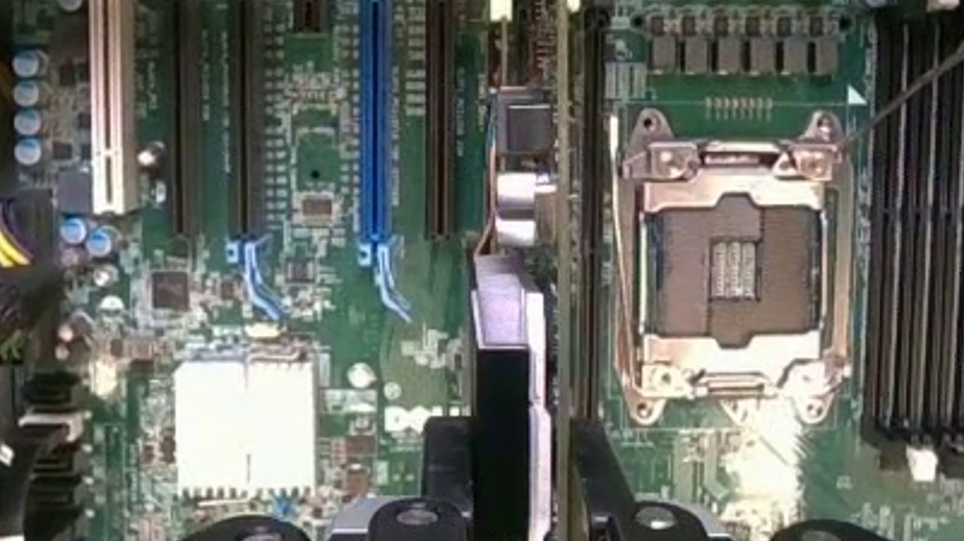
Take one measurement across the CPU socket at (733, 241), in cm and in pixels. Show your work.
Real size ≈ 8.4 cm
Opposite edges: (733, 140), (733, 397)
Apparent size = 397 − 140 = 257 px
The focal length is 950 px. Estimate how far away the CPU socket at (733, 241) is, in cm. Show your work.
Depth = focal length × real size / apparent size = 950 × 8.4 / 257 = 31.1 cm
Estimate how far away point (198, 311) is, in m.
0.306
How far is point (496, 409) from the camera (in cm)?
14.3
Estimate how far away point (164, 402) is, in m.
0.309
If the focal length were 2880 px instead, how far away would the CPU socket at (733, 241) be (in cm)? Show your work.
Depth = focal length × real size / apparent size = 2880 × 8.4 / 257 = 94.1 cm
